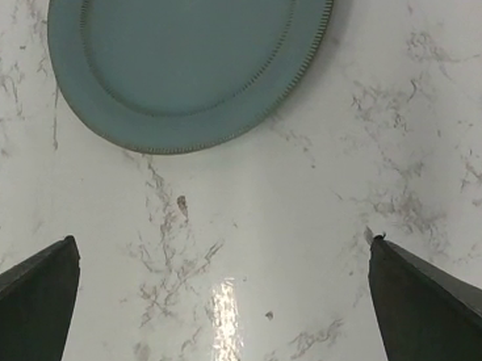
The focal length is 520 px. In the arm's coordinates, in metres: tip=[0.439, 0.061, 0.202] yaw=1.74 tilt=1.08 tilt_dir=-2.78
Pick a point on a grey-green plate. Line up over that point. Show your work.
Grey-green plate: at (192, 0)
Going straight down, the gripper lands at: (327, 263)
Error right in the picture ≈ -0.085 m
Error up in the picture ≈ 0.186 m
Picture right, in the arm's axes = (cos(yaw), sin(yaw)) = (cos(1.74), sin(1.74)) = (-0.168, 0.986)
Picture up, in the arm's axes = (-sin(yaw), cos(yaw)) = (-0.986, -0.168)
Move = error right * picture right + error up * picture up = -0.085 * (-0.168, 0.986) + 0.186 * (-0.986, -0.168) = (-0.169, -0.115) m
Goal = tip + move = (0.439, 0.061) + (-0.169, -0.115) = (0.270, -0.054) m
Distance to move = sqrt((-0.169)^2 + (-0.115)^2) = 0.204 m
Already lined up (within 0.02 m)? 0.204 >= 0.02, so no
